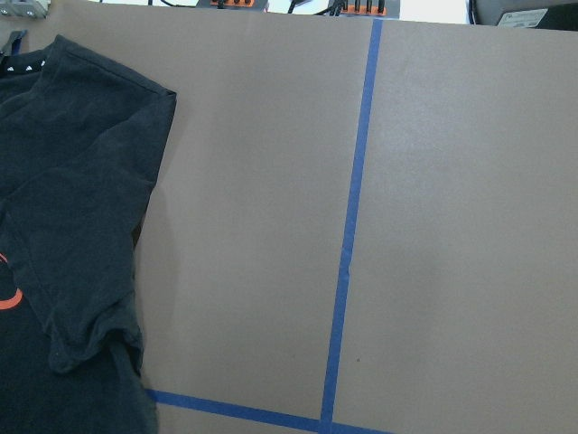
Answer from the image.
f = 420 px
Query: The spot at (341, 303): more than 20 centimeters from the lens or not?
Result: yes
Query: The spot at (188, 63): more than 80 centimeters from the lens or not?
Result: no
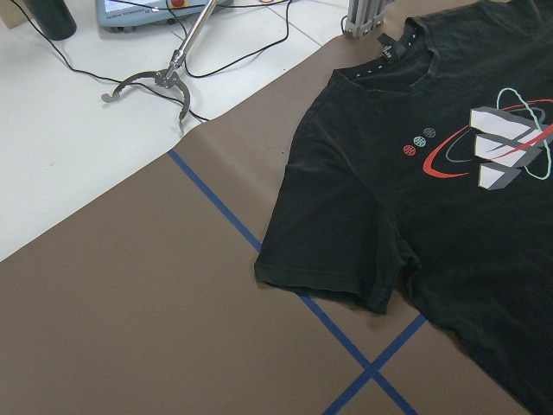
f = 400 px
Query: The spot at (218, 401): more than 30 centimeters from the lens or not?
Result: yes
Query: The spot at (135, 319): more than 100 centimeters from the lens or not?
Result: no
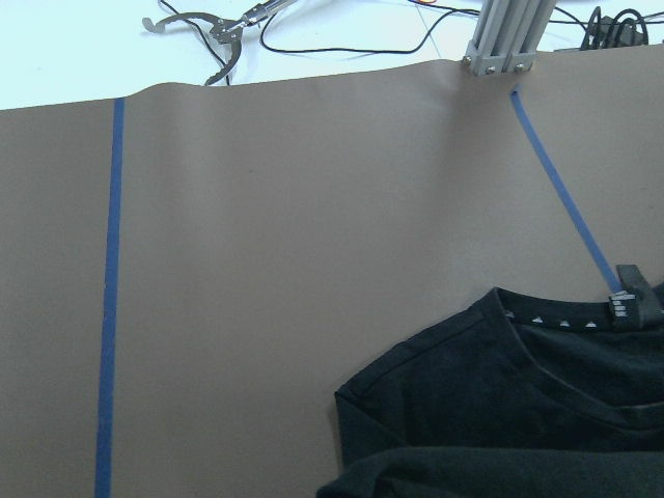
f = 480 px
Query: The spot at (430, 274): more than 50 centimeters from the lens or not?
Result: no
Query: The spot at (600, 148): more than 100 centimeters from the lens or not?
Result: no
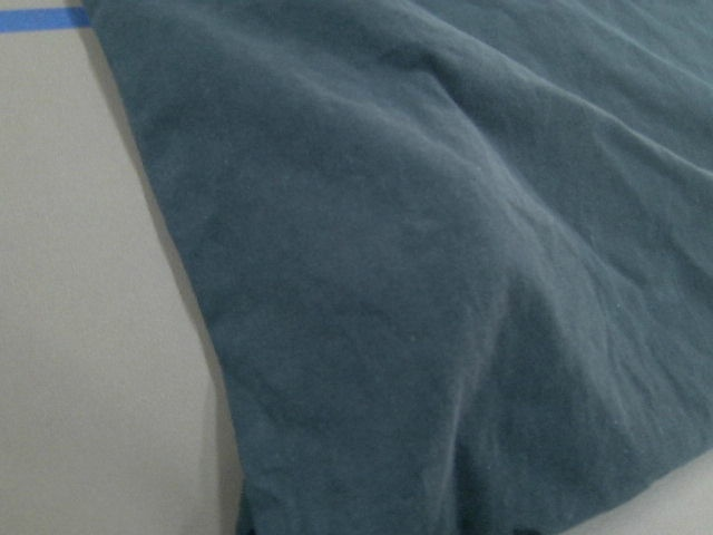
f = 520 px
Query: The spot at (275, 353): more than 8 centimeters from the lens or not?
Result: yes
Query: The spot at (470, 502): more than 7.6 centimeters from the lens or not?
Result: yes
